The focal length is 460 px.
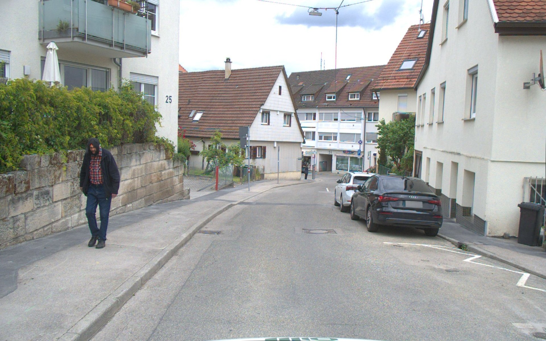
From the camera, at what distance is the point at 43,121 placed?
7.85 m

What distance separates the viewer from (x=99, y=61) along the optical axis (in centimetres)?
1415

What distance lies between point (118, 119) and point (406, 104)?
28377mm

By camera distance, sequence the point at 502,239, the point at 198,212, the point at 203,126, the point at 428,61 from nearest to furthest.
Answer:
the point at 502,239 → the point at 198,212 → the point at 428,61 → the point at 203,126

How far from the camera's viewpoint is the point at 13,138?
7092 mm

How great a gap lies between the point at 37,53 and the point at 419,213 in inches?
419

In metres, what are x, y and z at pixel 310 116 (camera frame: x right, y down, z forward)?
(5.01, -7.54, 70.21)

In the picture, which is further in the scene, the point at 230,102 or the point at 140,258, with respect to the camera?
the point at 230,102

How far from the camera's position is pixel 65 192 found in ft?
28.1

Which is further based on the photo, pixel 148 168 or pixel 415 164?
pixel 415 164

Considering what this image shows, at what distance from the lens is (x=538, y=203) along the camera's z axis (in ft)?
33.9

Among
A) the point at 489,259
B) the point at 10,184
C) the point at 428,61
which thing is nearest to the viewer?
the point at 10,184

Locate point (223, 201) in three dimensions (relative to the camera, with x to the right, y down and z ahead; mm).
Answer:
(-2288, 1369, 19386)

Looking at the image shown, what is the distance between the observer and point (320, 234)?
10.8m

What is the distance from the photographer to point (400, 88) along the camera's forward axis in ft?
116

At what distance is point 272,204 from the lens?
63.0ft

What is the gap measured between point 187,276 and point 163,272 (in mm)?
396

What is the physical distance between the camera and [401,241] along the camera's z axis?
10.2 m

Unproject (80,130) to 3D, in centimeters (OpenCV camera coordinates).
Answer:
(-408, -75, 954)

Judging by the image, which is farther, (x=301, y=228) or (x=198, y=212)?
(x=198, y=212)

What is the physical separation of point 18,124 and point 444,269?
282 inches

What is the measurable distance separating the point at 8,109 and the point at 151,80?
9.62 meters

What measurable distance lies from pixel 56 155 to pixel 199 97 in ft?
127
